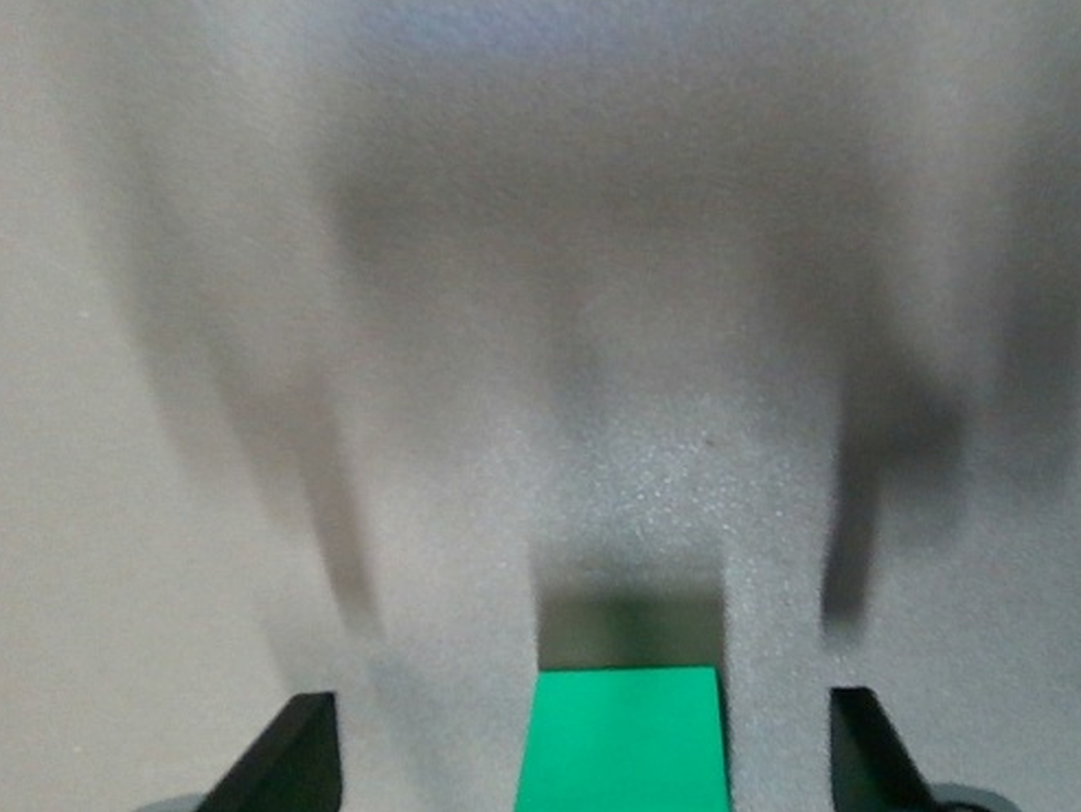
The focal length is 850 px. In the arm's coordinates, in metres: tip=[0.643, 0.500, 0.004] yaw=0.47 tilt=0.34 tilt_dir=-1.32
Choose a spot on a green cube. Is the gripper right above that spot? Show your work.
Green cube: pixel (621, 786)
Where the gripper would land: (585, 705)
Gap right in the image ≈ 0.009 m
Gap up in the image ≈ 0.009 m, ignoring height (the point only appears below the landing spot because of the viewpoint)
Image right, in the arm's axes = (cos(yaw), sin(yaw)) = (cos(0.47), sin(0.47)) = (0.892, 0.453)
Image up, in the arm's axes = (-sin(yaw), cos(yaw)) = (-0.453, 0.892)
Move = gap right * image right + gap up * image up = 0.009 * (0.892, 0.453) + 0.009 * (-0.453, 0.892) = (0.004, 0.012) m
Target = tip + move = (0.643, 0.500) + (0.004, 0.012) = (0.647, 0.512) m
Distance to move = sqrt(0.004^2 + 0.012^2) = 0.013 m
Lined up (within 0.02 m)? 0.013 < 0.02, so yes
